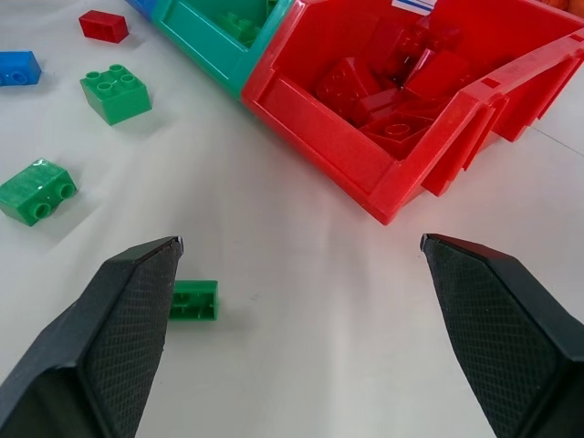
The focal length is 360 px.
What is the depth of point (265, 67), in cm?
21.9
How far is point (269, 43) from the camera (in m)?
0.217
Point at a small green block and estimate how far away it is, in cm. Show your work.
Pixel: (193, 299)
Edge pixels: (193, 280), (193, 320)
Size in the image = 320 - 280 = 40 px
Actual size ≈ 1.8 cm
Distance from the camera = focal length × actual size / size in the image = 360 × 1.8 / 40 = 16.2 cm
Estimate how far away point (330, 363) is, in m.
0.164
